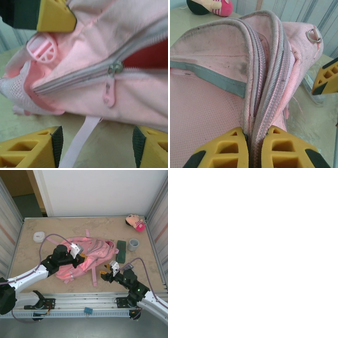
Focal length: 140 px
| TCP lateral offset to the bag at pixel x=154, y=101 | 0.047 m right |
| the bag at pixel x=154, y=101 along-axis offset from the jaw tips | 0.028 m |
